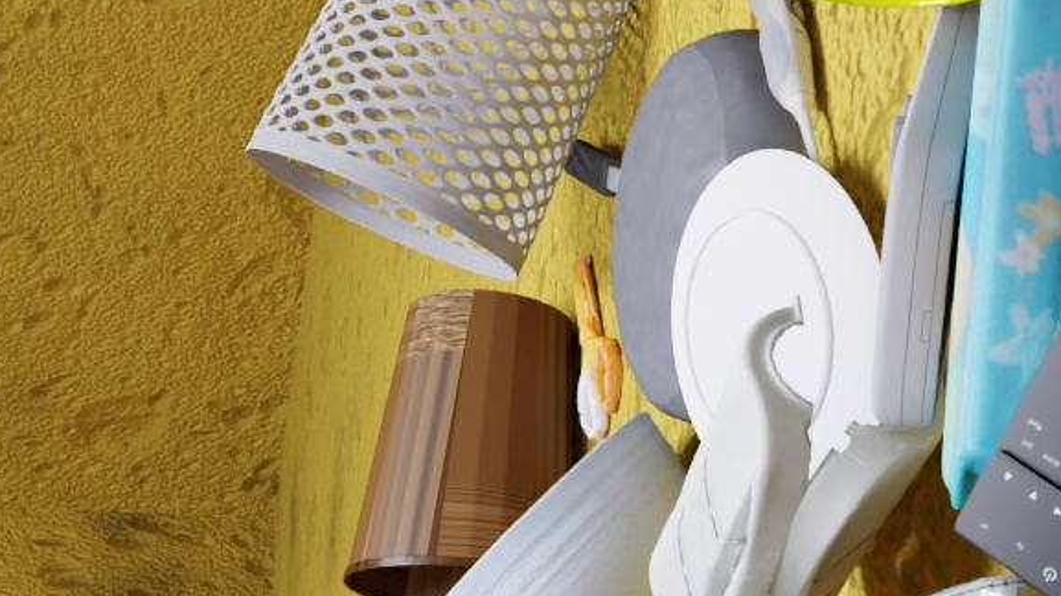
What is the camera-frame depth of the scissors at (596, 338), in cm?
97.0
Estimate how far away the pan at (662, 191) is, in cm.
82.6
